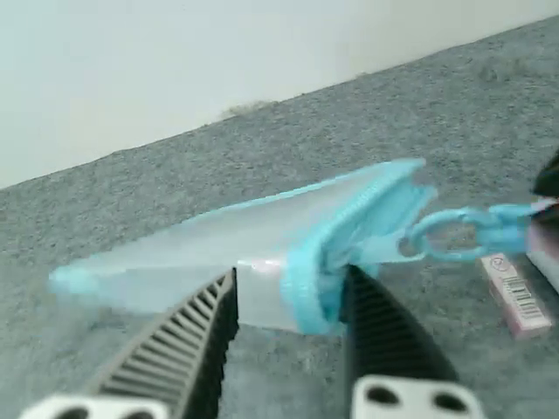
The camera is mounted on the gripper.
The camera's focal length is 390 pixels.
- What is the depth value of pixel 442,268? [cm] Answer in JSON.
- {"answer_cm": 24.1}
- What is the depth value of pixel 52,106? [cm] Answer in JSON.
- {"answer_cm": 38.5}
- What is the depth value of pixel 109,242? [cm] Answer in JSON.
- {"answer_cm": 31.8}
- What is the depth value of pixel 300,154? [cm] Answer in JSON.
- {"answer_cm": 32.9}
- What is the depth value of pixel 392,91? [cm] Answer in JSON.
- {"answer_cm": 35.1}
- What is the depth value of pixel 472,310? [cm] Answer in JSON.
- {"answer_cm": 22.3}
